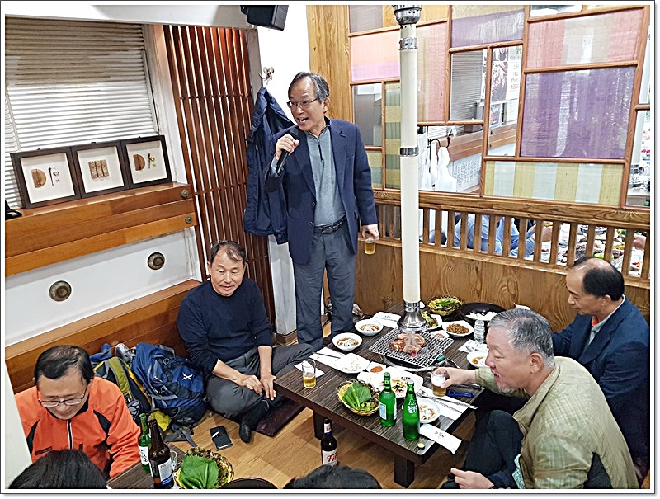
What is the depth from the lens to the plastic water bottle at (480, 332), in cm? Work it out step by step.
Edge pixels: (479, 319), (478, 349)
Actual size across the view ≈ 14.7 cm
Apparent size = sqrt((479 - 478)^2 + (349 - 319)^2) = 30 px
Focal length ≈ 500 px
Distance from the camera = focal length * actual size / apparent size = 500 * 14.7 / 30 = 245.0 cm
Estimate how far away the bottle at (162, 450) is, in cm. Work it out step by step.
Edge pixels: (154, 419), (164, 489)
Actual size across the view ≈ 23.2 cm
Apparent size = sqrt((164 - 154)^2 + (489 - 419)^2) = 71 px
Distance from the camera = focal length * actual size / apparent size = 500 * 23.2 / 71 = 163.4 cm
